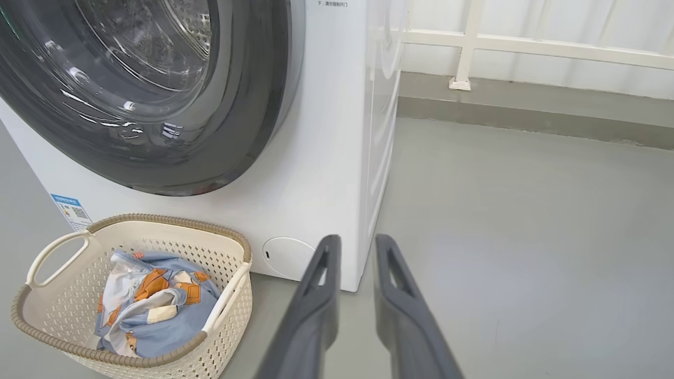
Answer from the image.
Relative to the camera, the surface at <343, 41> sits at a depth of 33.5 cm.
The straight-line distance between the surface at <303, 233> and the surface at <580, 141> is 93.7 cm.
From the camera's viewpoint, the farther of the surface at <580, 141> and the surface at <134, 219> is the surface at <580, 141>.
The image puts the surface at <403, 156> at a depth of 95.3 cm.
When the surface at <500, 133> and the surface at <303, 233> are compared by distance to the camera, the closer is the surface at <303, 233>.
